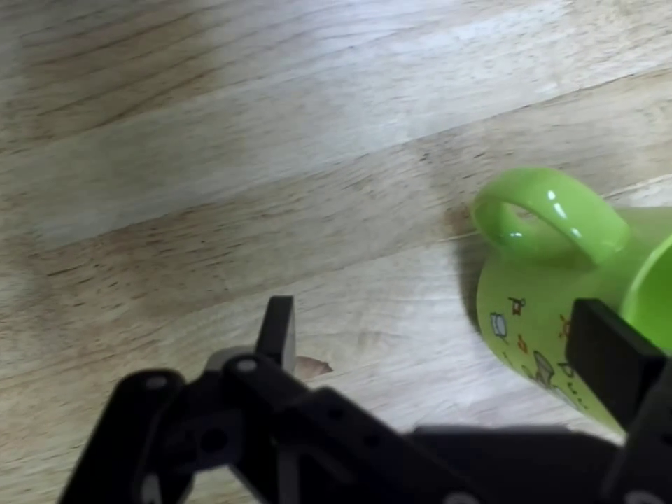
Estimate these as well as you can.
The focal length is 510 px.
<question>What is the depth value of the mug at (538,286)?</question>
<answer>Estimated at 20.1 cm.</answer>
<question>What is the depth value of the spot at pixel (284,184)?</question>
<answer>Estimated at 25.7 cm.</answer>
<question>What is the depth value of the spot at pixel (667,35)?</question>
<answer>Estimated at 24.4 cm.</answer>
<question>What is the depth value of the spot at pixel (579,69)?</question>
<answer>Estimated at 24.7 cm.</answer>
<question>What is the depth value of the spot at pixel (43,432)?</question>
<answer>Estimated at 27.8 cm.</answer>
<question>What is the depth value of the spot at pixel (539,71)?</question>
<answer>Estimated at 24.7 cm.</answer>
